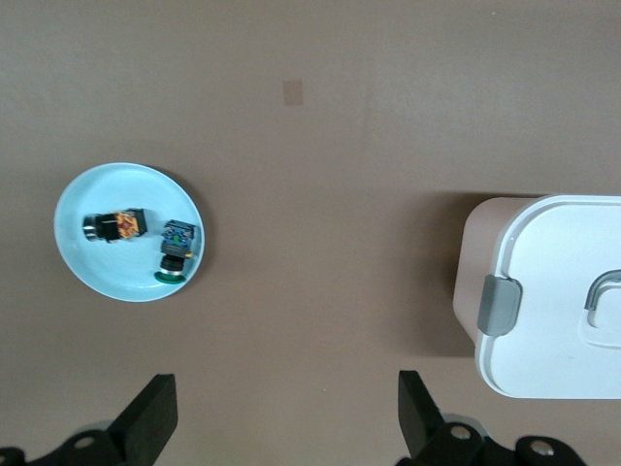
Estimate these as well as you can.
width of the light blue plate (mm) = 186
